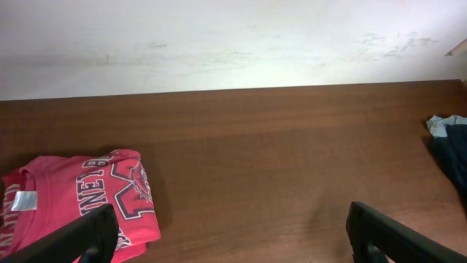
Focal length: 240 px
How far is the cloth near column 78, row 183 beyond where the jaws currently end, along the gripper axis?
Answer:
Approx. 27.6 cm.
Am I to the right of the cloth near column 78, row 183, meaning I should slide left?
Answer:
Yep
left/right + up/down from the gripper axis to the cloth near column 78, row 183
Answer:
Left by 28.8 cm, then down by 20.3 cm.
